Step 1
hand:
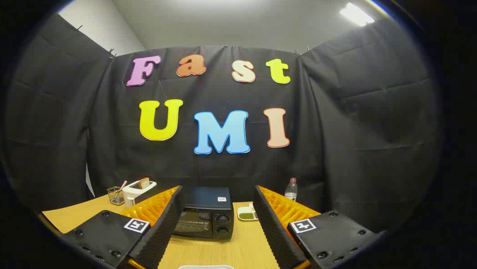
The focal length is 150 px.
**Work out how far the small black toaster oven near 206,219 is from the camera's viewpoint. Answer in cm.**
approx. 38.6 cm

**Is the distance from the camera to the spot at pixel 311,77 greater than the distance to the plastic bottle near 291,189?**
yes

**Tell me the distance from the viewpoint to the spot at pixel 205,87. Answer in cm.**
approx. 98.8 cm

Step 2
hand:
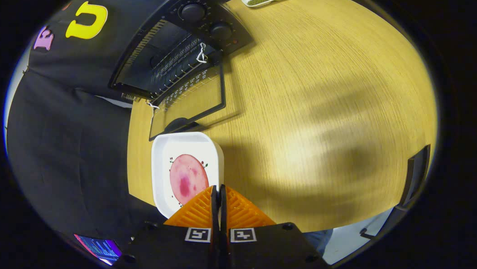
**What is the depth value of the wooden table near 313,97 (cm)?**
approx. 18.1 cm

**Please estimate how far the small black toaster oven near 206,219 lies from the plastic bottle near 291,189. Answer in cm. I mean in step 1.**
approx. 43.4 cm

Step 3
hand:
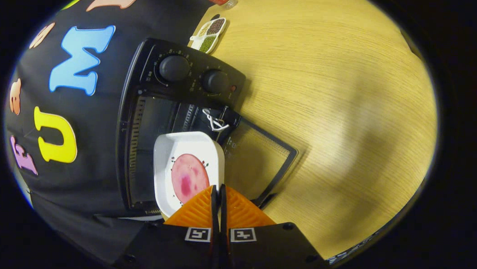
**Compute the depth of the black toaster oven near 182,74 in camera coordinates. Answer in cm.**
approx. 14.9 cm

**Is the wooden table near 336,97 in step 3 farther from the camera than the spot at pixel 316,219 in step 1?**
yes

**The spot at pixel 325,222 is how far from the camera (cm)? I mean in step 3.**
approx. 14.9 cm

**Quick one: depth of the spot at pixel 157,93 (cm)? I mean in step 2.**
approx. 34.1 cm

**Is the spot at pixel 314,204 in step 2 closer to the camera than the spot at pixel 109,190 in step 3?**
yes

